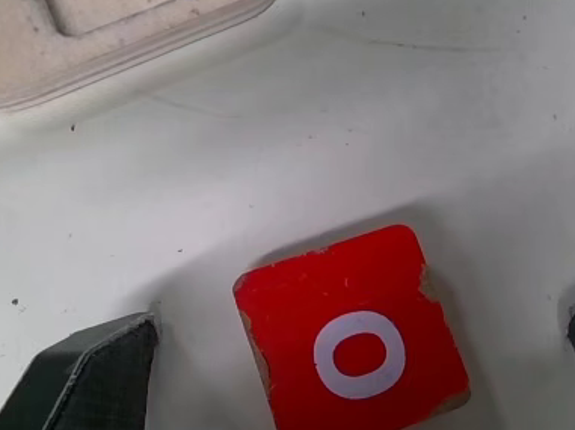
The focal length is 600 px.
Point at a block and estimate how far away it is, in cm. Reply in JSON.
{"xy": [355, 350], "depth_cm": 9.5}
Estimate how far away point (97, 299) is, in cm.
10.8
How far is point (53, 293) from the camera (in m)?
0.109
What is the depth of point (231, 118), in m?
0.114
